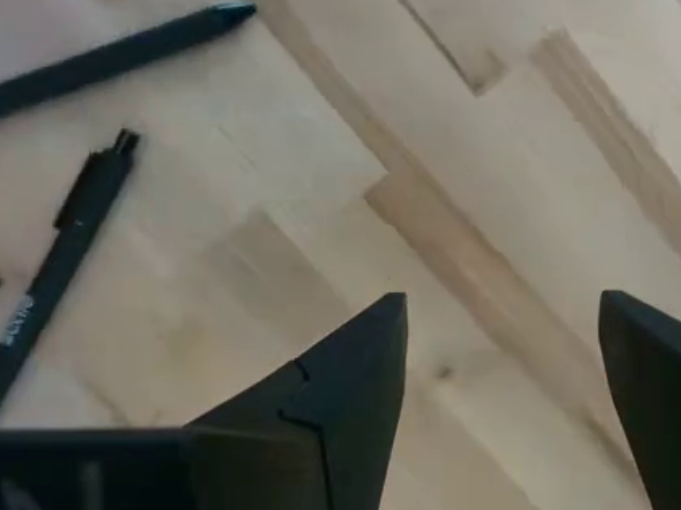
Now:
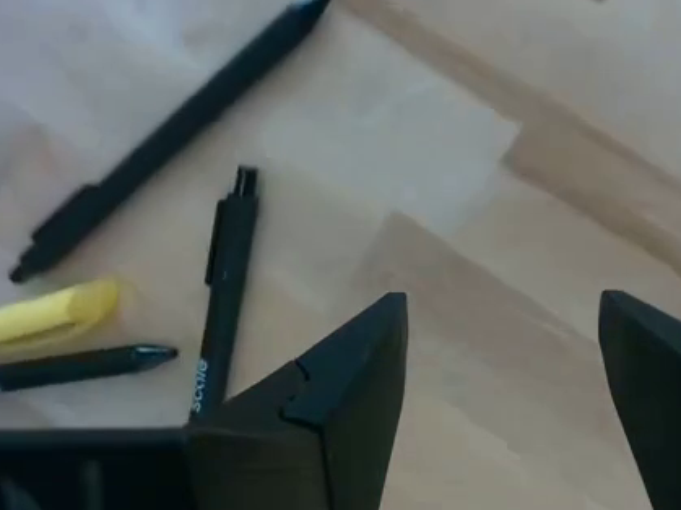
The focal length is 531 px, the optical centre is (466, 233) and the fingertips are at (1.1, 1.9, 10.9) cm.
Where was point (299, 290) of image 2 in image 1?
[147, 253]
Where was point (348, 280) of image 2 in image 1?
[197, 255]
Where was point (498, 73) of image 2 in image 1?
[380, 123]
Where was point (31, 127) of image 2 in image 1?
out of view
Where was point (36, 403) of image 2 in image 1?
out of view
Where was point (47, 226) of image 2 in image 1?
out of view
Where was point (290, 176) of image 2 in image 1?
[166, 149]
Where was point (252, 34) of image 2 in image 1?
[171, 14]
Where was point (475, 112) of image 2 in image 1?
[351, 148]
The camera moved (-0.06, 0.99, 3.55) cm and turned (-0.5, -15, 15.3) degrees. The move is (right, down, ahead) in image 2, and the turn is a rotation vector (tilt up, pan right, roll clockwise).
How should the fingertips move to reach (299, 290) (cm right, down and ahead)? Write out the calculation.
In image 1: (147, 253)
Lens distortion: small, but there's too little parallax to triangulate reliably
Depth by eye ≈ 17.6 cm
Right of the camera = (x − centre x) × depth / focal length = (299 − 466) × 17.6 / 531 = -5.5 cm
Down from the camera = (y − centre y) × depth / focal length = (290 − 233) × 17.6 / 531 = 1.9 cm
Offset = (right, down, depth) − fingertips = (-5.5, 1.9, 17.6) − (1.1, 1.9, 10.9) = (-6.6, 0.0, 6.7) cm
Between the fingers? no
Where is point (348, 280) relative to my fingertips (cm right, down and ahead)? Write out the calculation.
In image 1: (197, 255)
Lens distortion: small, but there's too little parallax to triangulate reliably
Depth by eye ≈ 17.4 cm
Right of the camera = (x − centre x) × depth / focal length = (348 − 466) × 17.4 / 531 = -3.9 cm
Down from the camera = (y − centre y) × depth / focal length = (280 − 233) × 17.4 / 531 = 1.5 cm
Offset = (right, down, depth) − fingertips = (-3.9, 1.5, 17.4) − (1.1, 1.9, 10.9) = (-5.0, -0.4, 6.5) cm
Between the fingers? no
